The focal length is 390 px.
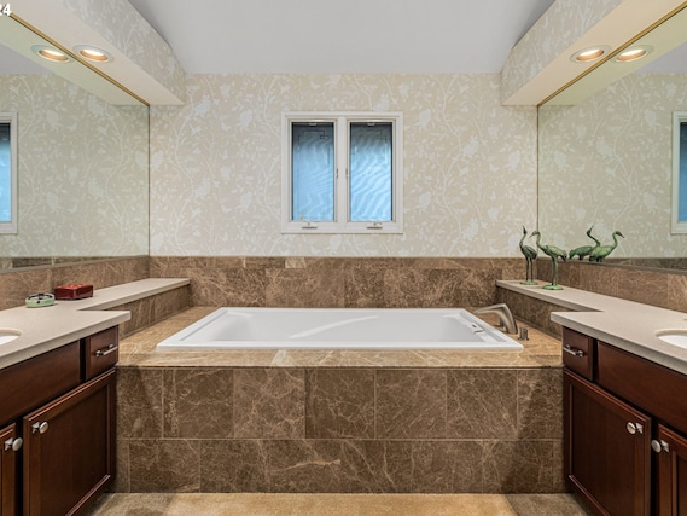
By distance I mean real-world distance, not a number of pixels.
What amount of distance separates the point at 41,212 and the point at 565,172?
3165mm

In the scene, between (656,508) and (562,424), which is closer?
(656,508)

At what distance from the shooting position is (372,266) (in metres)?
2.94

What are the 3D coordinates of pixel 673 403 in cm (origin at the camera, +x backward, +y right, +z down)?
(-112, 94, 41)

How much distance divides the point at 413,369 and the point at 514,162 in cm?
198

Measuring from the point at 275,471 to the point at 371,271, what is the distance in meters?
1.57

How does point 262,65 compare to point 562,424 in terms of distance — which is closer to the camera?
point 562,424

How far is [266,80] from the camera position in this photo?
114 inches

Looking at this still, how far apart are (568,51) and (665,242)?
3.59 ft

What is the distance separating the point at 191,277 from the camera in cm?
296

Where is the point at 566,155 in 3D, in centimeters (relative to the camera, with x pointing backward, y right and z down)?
(-266, 152, -70)

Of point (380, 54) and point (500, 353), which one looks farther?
point (380, 54)

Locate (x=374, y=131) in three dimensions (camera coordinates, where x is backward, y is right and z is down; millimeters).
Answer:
(-3001, 240, -972)

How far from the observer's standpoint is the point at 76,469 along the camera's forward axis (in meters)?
1.43

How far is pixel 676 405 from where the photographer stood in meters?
1.11

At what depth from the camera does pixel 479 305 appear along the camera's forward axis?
292 centimetres

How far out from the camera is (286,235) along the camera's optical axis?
2.95m

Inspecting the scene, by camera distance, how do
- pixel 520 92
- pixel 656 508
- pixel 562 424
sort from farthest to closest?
pixel 520 92
pixel 562 424
pixel 656 508

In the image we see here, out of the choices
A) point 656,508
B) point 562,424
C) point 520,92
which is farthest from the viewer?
point 520,92

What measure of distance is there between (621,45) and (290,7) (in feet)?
6.21

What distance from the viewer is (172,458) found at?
171cm

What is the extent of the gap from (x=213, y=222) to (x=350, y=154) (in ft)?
3.84

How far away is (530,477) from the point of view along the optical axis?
1.71 metres
